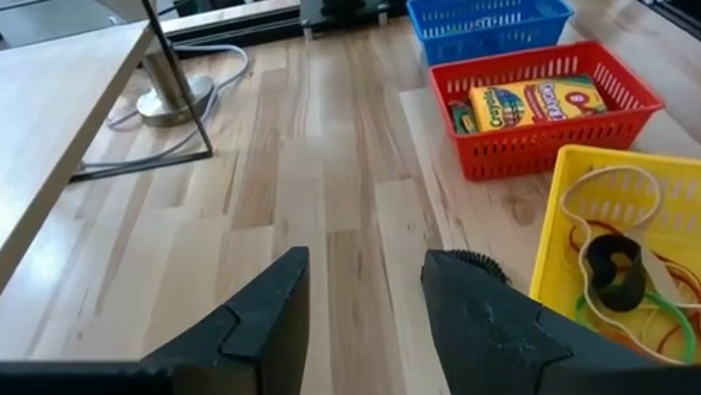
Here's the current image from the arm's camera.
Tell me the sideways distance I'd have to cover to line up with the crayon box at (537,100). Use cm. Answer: right by 15.8 centimeters
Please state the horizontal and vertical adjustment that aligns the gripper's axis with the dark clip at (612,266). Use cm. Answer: right by 15.9 centimeters / down by 7.8 centimeters
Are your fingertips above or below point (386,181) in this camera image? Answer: below
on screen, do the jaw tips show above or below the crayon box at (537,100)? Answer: below
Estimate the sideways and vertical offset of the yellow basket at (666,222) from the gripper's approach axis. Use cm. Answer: right by 20.9 centimeters / down by 6.1 centimeters
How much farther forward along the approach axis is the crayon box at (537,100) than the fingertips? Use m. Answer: 0.281 meters
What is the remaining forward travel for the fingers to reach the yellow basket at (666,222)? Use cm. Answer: 17.6 centimeters
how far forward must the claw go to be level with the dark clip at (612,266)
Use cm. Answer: 14.6 centimeters
